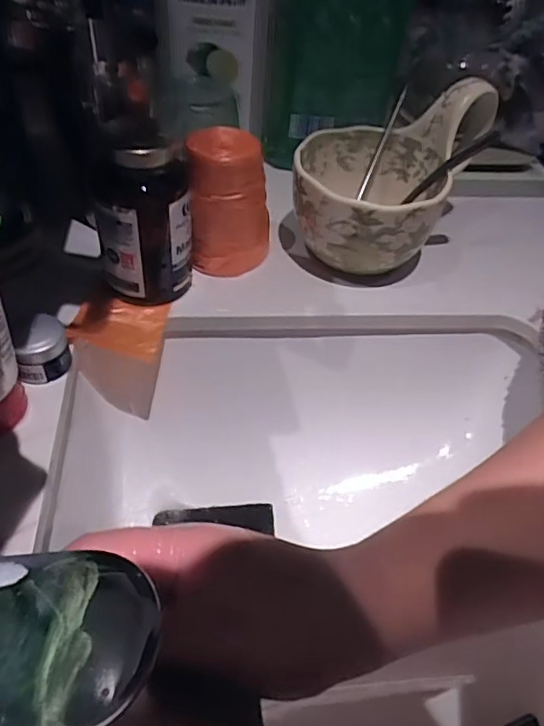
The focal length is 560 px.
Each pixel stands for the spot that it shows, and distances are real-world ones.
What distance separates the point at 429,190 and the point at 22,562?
0.370m

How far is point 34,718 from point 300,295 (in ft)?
1.100

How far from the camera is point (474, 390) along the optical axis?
0.450 m

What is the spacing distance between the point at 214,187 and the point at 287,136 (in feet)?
0.558

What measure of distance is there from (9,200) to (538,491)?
368mm

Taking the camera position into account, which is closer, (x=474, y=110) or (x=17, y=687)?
(x=17, y=687)

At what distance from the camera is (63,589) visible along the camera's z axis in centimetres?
14.5

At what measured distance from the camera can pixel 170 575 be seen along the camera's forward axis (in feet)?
0.757

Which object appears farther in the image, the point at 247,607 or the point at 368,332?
the point at 368,332

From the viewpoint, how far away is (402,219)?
0.373m

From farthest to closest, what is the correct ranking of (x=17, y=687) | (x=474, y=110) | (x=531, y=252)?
(x=531, y=252) > (x=474, y=110) > (x=17, y=687)

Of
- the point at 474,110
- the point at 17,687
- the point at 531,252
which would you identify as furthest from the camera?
the point at 531,252

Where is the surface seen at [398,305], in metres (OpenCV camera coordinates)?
(0.096, -0.044, 0.424)

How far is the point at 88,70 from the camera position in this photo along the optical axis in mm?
365

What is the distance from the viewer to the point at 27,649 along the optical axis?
0.136m

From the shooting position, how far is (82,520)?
0.424 metres

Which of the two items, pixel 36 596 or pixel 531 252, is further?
pixel 531 252

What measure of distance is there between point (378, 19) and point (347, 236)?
20.1 centimetres

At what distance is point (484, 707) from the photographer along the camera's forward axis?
341 mm

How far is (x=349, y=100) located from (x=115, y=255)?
0.267m

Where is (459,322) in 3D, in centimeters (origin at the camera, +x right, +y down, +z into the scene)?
(14.4, -3.1, 42.8)

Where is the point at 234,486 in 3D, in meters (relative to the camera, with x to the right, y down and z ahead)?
(-0.029, 0.098, 0.442)

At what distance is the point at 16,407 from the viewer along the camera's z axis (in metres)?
0.326
